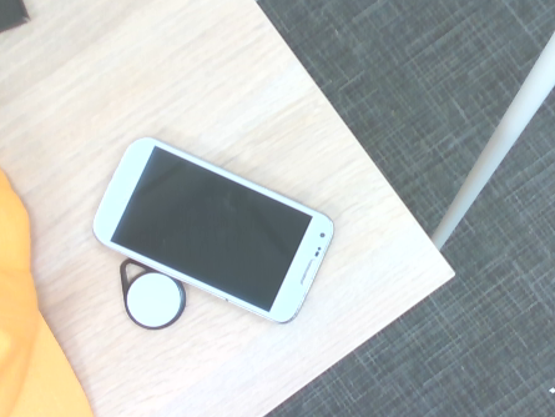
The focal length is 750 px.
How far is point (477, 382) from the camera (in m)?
1.184
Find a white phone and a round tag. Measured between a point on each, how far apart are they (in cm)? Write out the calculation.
White phone: at (215, 231), depth ~ 43.2 cm
Round tag: at (155, 299), depth ~ 43.5 cm
Gap in the image plane ~ 5.2 cm
Depth gap = 43.5 - 43.2 = 0.3 cm
Total distance = sqrt(gap in the image plane**2 + depth gap**2) = sqrt(5.2**2 + 0.3**2) = 5.2 cm
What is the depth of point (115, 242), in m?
0.432
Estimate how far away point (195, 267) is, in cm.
43.2
